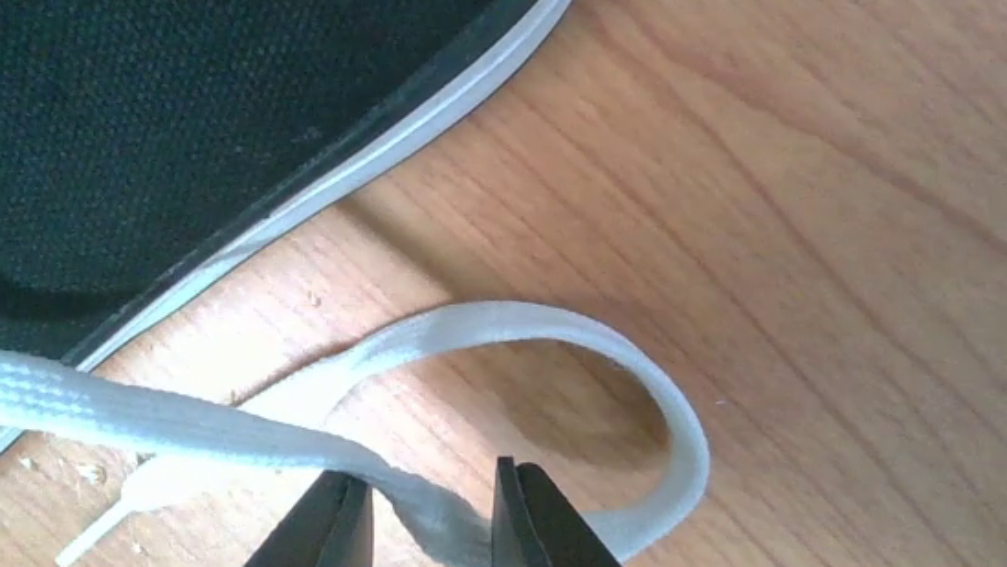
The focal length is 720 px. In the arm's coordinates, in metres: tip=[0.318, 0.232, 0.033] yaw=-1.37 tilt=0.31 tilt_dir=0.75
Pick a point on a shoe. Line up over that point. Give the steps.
Shoe: pixel (158, 30)
Spot straight below the gripper: (436, 481)
Error right in the picture ~ -0.028 m
Error up in the picture ~ 0.060 m
Picture right, in the arm's axes = (cos(yaw), sin(yaw)) = (cos(-1.37), sin(-1.37)) = (0.199, -0.980)
Picture up, in the arm's axes = (-sin(yaw), cos(yaw)) = (0.980, 0.199)
Move = error right * picture right + error up * picture up = -0.028 * (0.199, -0.980) + 0.060 * (0.980, 0.199) = (0.053, 0.039) m
Goal = tip + move = (0.318, 0.232) + (0.053, 0.039) = (0.371, 0.271) m
Length of the move = sqrt(0.053**2 + 0.039**2) = 0.066 m
Already lined up (within 0.02 m)? 0.066 >= 0.02, so no
